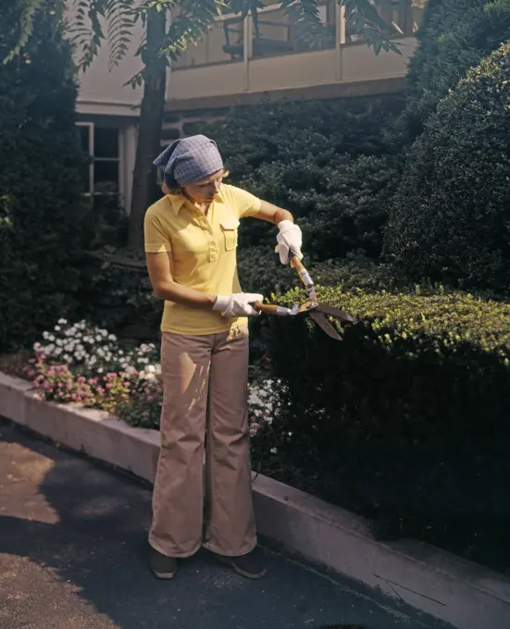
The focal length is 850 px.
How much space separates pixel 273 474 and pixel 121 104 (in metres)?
7.92

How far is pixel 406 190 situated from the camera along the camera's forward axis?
5137 millimetres

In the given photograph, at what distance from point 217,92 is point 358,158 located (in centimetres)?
470

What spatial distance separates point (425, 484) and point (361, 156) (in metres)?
3.81

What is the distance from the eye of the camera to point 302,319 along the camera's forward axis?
4102 millimetres

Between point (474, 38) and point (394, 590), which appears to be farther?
point (474, 38)

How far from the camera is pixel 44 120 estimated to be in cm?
761

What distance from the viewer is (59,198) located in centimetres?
777

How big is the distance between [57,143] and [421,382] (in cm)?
524

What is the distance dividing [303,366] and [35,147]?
174 inches

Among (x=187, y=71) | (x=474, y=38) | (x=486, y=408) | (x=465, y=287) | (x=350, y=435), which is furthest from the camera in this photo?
(x=187, y=71)

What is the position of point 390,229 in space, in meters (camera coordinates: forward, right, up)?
(5.30, 0.84, 0.53)

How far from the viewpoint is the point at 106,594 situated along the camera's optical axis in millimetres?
3975

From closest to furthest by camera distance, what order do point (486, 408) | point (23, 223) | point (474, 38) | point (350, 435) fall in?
point (486, 408) < point (350, 435) < point (474, 38) < point (23, 223)

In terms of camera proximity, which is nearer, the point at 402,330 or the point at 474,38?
the point at 402,330

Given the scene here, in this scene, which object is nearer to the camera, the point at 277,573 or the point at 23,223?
the point at 277,573

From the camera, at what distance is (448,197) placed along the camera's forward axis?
15.4 ft

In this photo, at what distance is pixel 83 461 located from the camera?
5.85m

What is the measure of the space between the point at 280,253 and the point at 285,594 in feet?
5.39

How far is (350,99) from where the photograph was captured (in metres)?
9.00

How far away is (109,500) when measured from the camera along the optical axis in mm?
5125

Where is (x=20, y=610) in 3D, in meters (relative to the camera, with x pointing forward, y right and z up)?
(3.82, -1.06, -1.33)

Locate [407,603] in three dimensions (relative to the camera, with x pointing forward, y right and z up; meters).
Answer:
(3.78, 0.68, -1.29)
